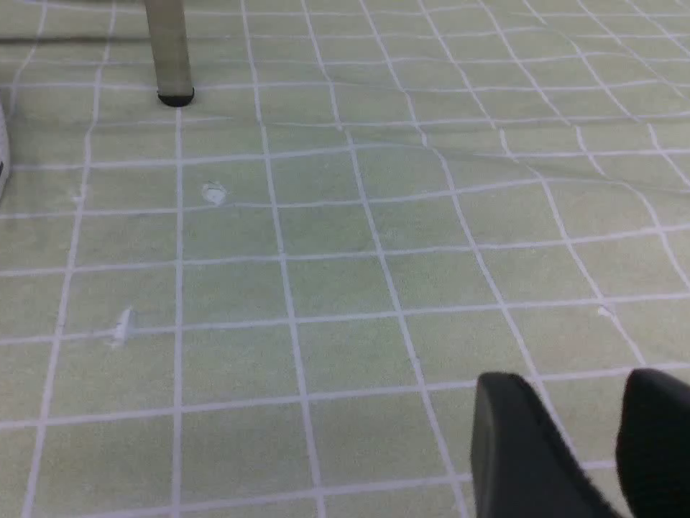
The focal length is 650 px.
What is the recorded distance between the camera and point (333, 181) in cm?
35.1

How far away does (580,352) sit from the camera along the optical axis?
28.5cm

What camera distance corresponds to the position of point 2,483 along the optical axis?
21.4 cm

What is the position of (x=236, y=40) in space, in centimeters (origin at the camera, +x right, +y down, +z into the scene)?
(-7.6, -15.3, 45.8)

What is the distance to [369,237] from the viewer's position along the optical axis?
1.059 ft

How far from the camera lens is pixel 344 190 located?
1.139 feet

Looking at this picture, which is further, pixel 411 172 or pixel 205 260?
pixel 411 172

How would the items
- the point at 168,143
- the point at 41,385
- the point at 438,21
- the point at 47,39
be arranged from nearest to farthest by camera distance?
the point at 41,385 → the point at 168,143 → the point at 47,39 → the point at 438,21

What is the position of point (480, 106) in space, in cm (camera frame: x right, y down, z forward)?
(8.7, -9.8, 42.6)

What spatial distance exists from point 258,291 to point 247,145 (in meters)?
0.112

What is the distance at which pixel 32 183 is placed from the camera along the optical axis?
1.068 feet

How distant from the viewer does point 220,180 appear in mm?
343

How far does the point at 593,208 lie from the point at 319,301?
16.5 centimetres

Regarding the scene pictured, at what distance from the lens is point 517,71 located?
1.530ft

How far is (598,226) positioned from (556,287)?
0.185ft

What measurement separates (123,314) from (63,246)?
5.3 centimetres

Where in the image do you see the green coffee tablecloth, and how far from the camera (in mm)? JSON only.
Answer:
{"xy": [300, 273], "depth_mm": 300}

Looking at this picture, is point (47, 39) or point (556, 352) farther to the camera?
point (47, 39)
